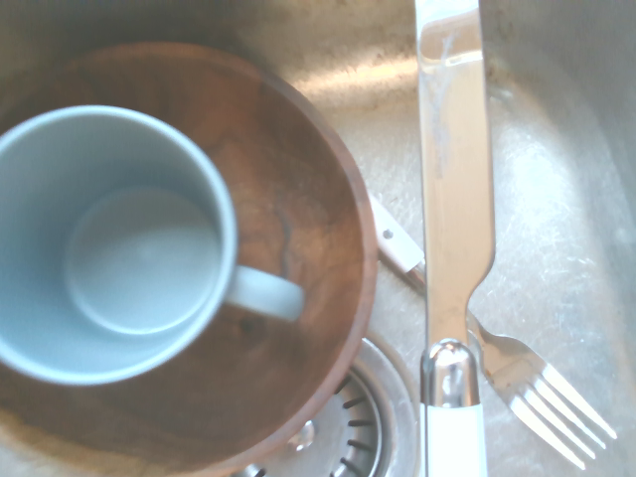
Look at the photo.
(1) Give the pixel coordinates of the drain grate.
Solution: x=370, y=422
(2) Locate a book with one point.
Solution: No book in this image.
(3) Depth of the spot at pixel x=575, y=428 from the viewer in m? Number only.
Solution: 0.283
